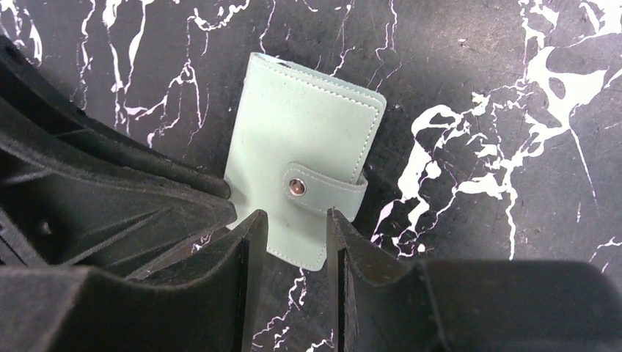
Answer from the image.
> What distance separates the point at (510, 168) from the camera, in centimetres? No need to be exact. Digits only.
14
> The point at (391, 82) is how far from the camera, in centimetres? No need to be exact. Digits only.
15
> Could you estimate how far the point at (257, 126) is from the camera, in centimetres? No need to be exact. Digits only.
17
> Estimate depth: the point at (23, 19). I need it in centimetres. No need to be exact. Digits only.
24
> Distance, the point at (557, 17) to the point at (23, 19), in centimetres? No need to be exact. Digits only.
34
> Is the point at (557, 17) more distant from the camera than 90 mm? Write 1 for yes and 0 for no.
1
